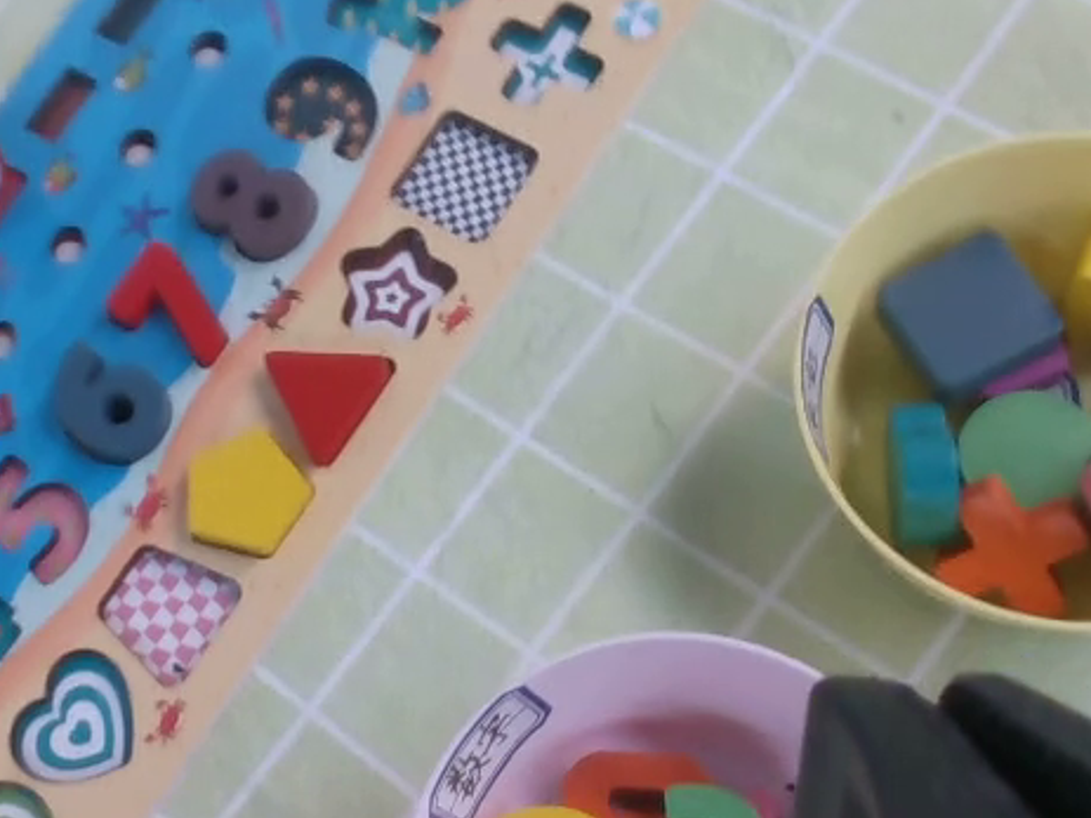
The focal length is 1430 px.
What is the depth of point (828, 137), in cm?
40.1
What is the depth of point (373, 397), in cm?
40.3
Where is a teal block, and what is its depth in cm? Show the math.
Pixel: (922, 477)
Endpoints: (926, 404), (926, 545)
Size in the image = 545 − 404 = 141 px
Real size ≈ 3.4 cm
Depth = focal length × real size ÷ size in the image = 1430 × 3.4 ÷ 141 = 34.5 cm
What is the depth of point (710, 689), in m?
0.332
